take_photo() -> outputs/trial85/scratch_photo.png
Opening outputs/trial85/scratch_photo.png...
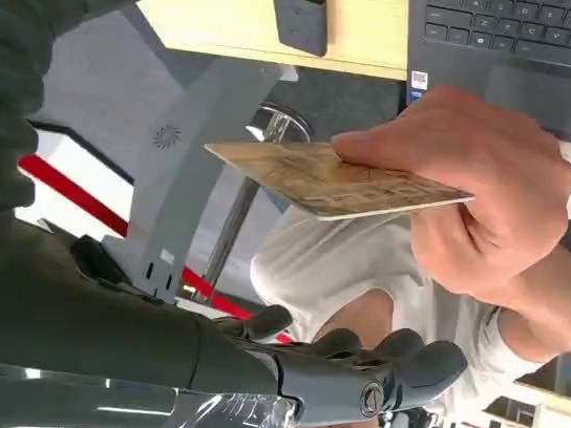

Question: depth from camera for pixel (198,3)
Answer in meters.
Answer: 0.49 meters or so.

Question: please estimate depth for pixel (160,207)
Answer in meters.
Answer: Looks like 1.39 meters.

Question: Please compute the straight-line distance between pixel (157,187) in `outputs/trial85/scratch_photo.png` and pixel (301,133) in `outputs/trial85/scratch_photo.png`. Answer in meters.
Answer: About 0.97 meters.

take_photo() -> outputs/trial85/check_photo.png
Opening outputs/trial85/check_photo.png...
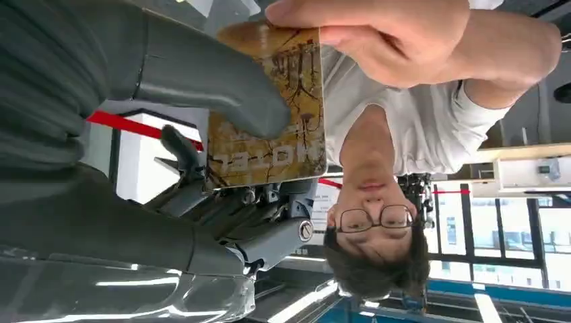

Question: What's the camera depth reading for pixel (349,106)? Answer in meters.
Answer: The depth is 0.60 meters.

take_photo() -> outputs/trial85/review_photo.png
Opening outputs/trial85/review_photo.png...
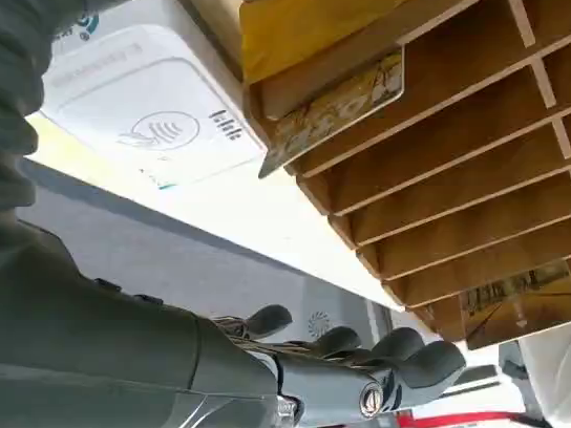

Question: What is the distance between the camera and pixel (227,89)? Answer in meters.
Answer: Its depth is about 0.21 meters.

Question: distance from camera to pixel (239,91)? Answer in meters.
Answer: 0.22 meters or so.

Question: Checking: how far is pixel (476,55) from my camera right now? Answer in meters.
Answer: Its depth is about 0.15 meters.

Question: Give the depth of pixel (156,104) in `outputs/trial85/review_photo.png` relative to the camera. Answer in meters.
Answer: Maybe 0.21 meters.

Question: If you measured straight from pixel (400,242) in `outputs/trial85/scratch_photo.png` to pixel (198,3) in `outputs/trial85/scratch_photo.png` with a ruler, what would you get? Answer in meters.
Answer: 0.38 meters or so.

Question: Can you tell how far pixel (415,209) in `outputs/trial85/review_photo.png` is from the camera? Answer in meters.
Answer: 0.20 meters, roughly.

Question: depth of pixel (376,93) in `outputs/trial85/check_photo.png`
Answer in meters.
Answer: Depth: 0.58 meters.

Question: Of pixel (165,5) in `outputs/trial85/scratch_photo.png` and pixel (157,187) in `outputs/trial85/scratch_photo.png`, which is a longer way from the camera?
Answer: The farther one is pixel (157,187) in `outputs/trial85/scratch_photo.png`.

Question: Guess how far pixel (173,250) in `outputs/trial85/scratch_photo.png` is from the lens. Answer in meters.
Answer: 1.44 meters or so.

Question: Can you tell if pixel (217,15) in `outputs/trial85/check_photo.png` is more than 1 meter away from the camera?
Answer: yep

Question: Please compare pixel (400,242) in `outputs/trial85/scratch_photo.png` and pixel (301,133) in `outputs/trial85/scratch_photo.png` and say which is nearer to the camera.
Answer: pixel (400,242) in `outputs/trial85/scratch_photo.png`

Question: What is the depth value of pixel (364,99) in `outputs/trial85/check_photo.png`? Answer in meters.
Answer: 0.59 meters from the camera.

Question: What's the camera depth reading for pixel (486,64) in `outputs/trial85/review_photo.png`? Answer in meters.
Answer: Somewhere near 0.15 meters.

